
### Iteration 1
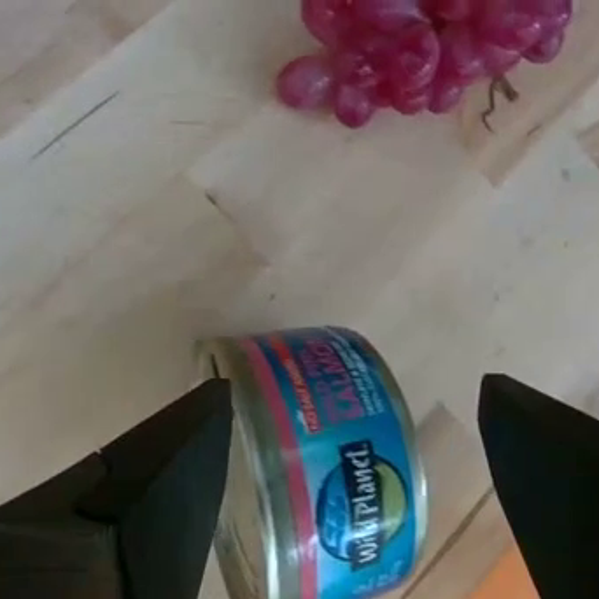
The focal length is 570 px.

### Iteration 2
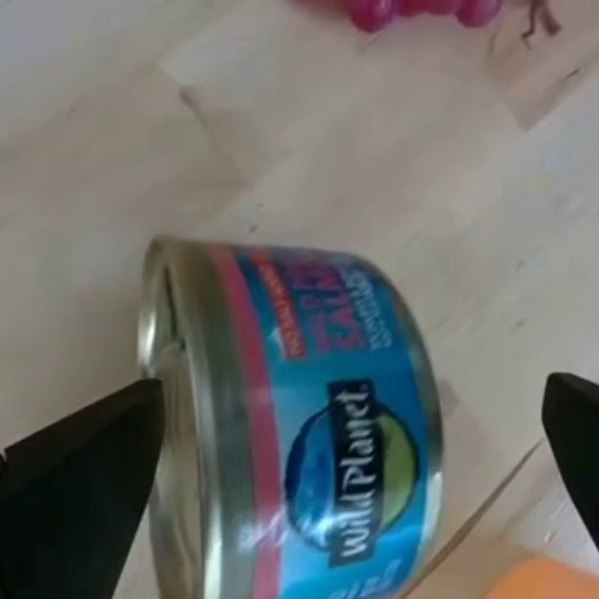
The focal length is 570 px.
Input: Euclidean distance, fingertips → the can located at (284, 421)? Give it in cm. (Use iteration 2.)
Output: 2.6 cm
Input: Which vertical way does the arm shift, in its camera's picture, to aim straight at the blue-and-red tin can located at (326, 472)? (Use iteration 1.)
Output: down
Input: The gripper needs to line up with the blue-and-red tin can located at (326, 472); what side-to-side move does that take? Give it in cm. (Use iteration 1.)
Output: left 0.8 cm
